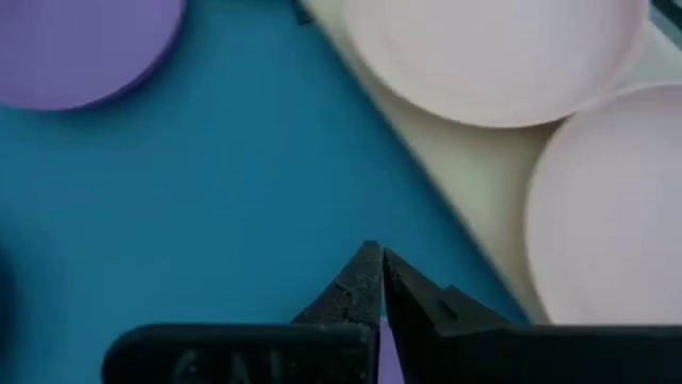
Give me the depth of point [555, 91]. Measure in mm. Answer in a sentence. From the viewpoint of this photo, point [555, 91] is 232 mm away.
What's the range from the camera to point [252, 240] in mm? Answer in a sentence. The camera is separated from point [252, 240] by 271 mm.
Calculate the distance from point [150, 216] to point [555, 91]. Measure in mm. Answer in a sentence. The estimated distance from point [555, 91] to point [150, 216] is 316 mm.
